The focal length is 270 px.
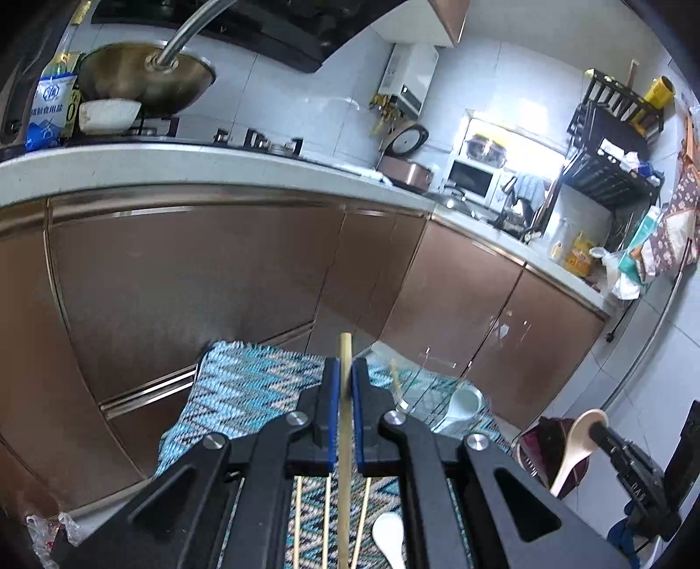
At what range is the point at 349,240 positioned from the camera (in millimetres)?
666

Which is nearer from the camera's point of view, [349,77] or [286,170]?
[286,170]

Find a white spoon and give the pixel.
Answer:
[389, 538]

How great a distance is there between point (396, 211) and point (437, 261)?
388 millimetres

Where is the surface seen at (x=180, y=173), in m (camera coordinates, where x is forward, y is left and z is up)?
(0.254, 0.199, 0.146)

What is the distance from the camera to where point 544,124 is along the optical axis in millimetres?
1026

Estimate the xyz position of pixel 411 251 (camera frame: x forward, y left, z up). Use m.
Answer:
(1.087, -0.269, 0.179)

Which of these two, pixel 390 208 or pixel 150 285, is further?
pixel 390 208

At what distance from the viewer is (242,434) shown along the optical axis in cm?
32.3

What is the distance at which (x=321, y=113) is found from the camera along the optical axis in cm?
100.5

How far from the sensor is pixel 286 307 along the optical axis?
59.2 centimetres

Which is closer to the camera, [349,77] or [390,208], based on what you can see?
[390,208]

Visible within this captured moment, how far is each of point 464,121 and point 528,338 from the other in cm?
132.5

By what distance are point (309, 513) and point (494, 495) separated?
311 millimetres

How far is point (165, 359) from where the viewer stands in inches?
14.64

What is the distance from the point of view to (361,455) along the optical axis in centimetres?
7.0

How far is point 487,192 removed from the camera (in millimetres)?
1298

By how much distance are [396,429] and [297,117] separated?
1.18 meters

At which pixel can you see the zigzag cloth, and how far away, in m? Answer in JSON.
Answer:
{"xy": [245, 394], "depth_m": 0.388}

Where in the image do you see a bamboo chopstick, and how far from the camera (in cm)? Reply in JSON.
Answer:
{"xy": [345, 437], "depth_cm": 11.6}
